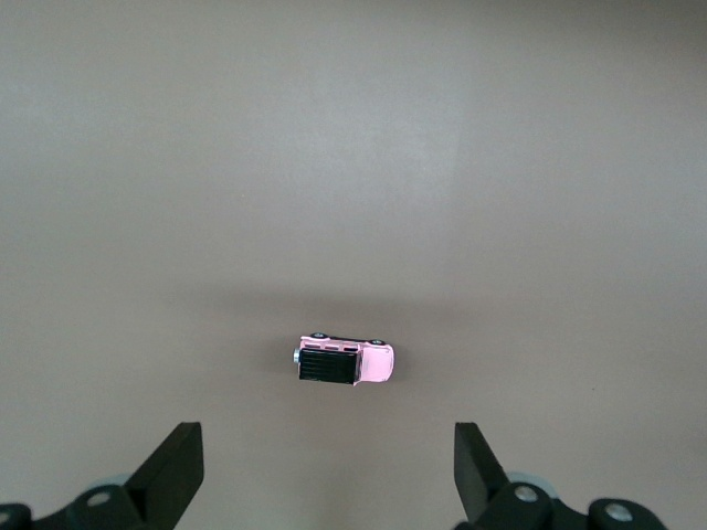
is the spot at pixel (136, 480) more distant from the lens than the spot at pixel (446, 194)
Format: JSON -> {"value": false}
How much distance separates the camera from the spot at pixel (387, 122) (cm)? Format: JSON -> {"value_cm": 55.2}
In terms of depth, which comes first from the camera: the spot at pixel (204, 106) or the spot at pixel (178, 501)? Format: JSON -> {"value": "spot at pixel (178, 501)"}
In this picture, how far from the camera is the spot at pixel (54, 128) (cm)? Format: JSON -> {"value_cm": 55.8}
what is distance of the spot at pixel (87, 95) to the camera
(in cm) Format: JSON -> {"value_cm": 55.1}
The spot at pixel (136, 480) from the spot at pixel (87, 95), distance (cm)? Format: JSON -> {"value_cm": 59.5}
